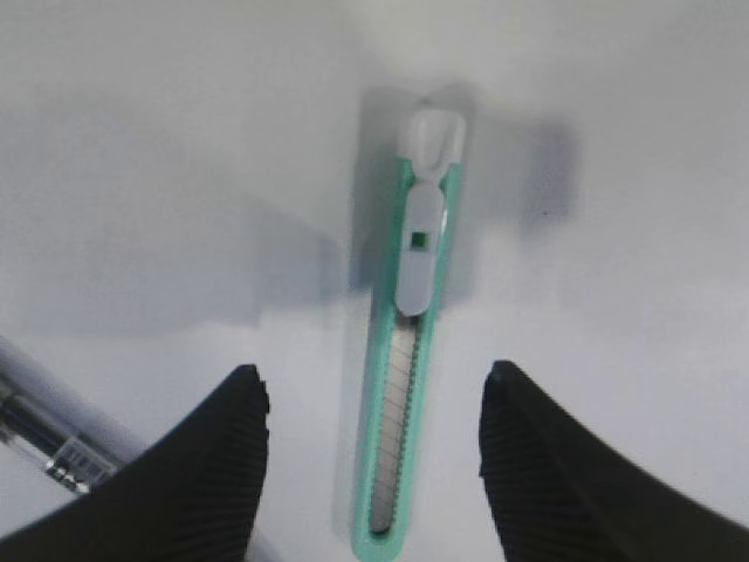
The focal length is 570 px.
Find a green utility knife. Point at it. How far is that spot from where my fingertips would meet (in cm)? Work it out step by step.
Where the fingertips would meet: pixel (371, 379), depth: about 12.1 cm
Green utility knife: pixel (433, 139), depth: about 13.4 cm
Ahead = object depth - fingertip depth = 13.4 - 12.1 = 1.3 cm
Right of the fingertips: about 1.4 cm
Down from the fingertips: about -5.3 cm
Straight-line distance = sqrt(ahead^2 + right^2 + down^2) = sqrt(1.3^2 + 1.4^2 + (-5.3)^2) = 5.6 cm
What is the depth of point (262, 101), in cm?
13.8
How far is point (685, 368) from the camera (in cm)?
16.6
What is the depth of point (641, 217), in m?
0.154
